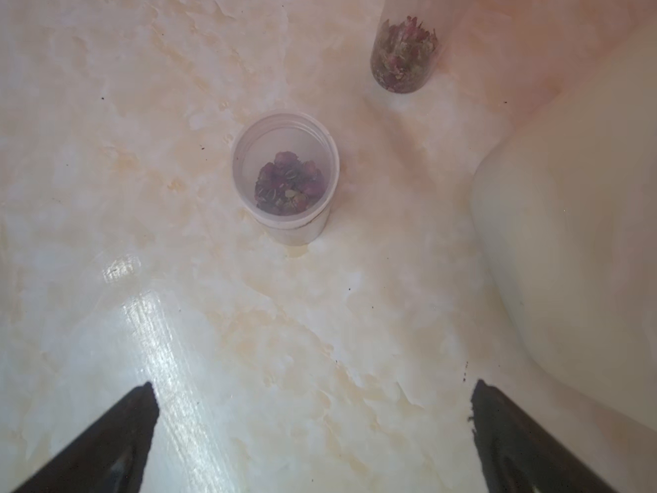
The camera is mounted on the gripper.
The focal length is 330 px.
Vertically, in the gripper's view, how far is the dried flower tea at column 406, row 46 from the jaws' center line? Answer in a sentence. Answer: Shift 8.3 cm up to line up.
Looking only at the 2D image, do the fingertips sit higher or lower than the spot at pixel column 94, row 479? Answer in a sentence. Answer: The fingertips are higher in the 2D image.
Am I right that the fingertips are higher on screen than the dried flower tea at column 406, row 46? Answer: No.
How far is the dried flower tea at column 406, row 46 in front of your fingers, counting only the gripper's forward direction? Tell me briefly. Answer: 21.6 cm.
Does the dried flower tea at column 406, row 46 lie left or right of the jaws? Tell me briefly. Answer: Looks like right.
